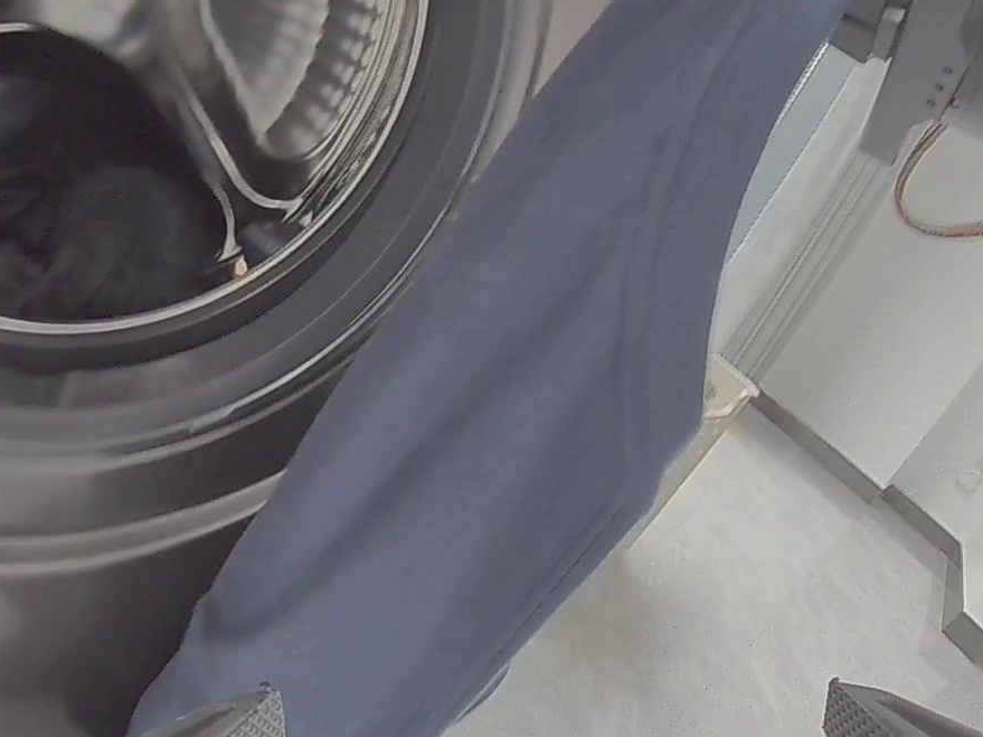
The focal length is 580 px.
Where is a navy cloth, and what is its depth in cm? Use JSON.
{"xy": [516, 408], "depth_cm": 16.6}
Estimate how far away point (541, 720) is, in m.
0.591
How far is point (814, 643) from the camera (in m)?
1.010
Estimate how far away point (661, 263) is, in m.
0.150
